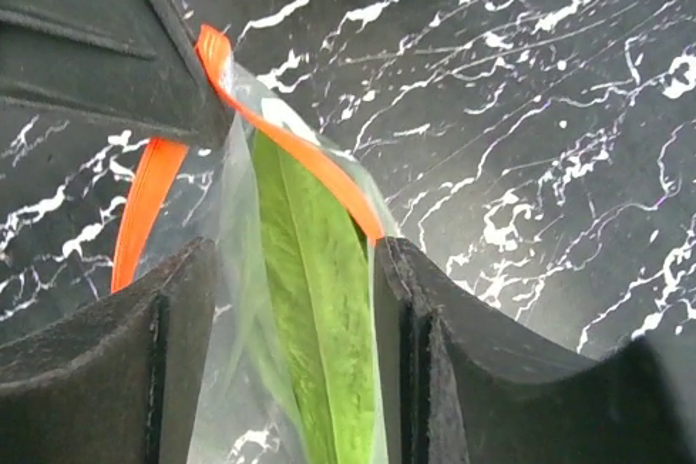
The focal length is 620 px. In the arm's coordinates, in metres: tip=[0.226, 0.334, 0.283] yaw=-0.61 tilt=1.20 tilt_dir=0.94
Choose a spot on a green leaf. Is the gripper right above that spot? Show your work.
Green leaf: at (316, 262)
Where the gripper would land: (287, 320)
Offset right in the image: about 0.013 m
Offset up in the image: about 0.025 m
Image right, in the arm's axes = (cos(yaw), sin(yaw)) = (cos(-0.61), sin(-0.61)) = (0.820, -0.573)
Image up, in the arm's axes = (-sin(yaw), cos(yaw)) = (0.573, 0.820)
Move = offset right * image right + offset up * image up = 0.013 * (0.820, -0.573) + 0.025 * (0.573, 0.820) = (0.025, 0.013) m
Target = tip + move = (0.226, 0.334) + (0.025, 0.013) = (0.251, 0.347) m
Length of the move = sqrt(0.025^2 + 0.013^2) = 0.028 m
Lined up (within 0.02 m)? 0.028 >= 0.02, so no
